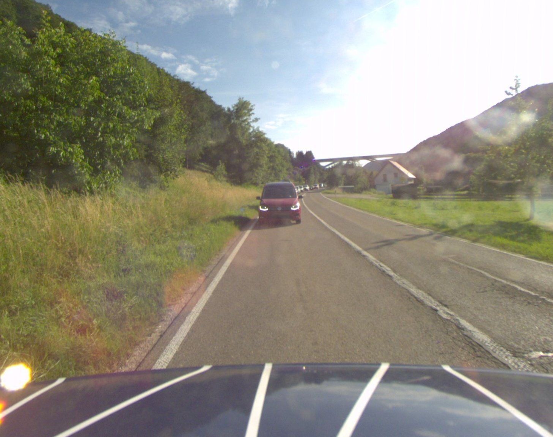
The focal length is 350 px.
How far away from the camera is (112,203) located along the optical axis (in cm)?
1239

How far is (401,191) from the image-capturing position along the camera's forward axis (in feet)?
159

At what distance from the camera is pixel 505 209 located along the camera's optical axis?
25082 mm

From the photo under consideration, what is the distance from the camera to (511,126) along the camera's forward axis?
693 inches

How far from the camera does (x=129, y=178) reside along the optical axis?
16.9 metres

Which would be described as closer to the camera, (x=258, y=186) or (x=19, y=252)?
(x=19, y=252)

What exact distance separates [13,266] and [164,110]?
1656cm

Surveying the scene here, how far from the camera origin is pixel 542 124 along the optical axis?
16.2 meters

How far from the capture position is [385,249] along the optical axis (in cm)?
879

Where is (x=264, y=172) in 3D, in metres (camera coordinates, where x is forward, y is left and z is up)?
(57.34, 2.08, 7.85)

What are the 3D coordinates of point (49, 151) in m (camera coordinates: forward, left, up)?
(9.80, 6.65, 1.96)

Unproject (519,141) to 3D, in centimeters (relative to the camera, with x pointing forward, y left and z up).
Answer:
(1655, -1158, 372)

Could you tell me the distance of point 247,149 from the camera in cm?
5115

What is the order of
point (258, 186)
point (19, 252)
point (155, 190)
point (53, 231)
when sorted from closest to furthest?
1. point (19, 252)
2. point (53, 231)
3. point (155, 190)
4. point (258, 186)

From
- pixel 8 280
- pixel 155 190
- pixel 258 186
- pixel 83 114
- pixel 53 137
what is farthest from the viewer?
pixel 258 186

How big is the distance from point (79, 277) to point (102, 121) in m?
7.56

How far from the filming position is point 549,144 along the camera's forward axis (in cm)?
1609

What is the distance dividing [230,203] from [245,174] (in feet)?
85.5

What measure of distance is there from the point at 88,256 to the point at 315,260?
4.55 m

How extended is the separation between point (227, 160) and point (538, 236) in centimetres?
4038

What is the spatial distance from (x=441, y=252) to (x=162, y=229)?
7739 millimetres

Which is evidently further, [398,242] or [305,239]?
[305,239]

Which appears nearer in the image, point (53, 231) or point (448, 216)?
point (53, 231)
